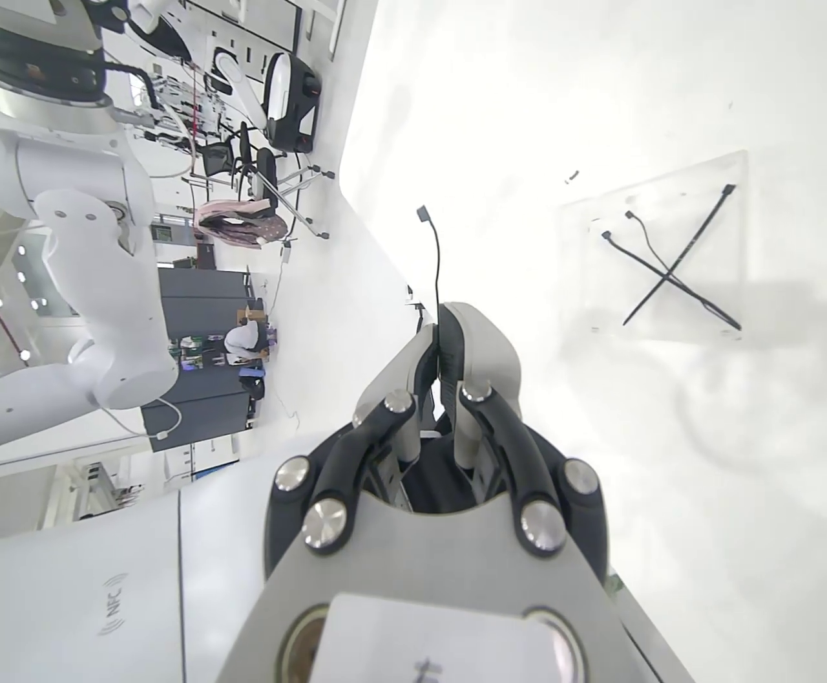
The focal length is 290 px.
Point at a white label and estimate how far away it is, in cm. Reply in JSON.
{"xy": [371, 639], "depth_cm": 4.3}
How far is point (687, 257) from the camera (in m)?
0.181
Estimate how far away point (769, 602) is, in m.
0.157
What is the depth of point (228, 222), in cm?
212.9
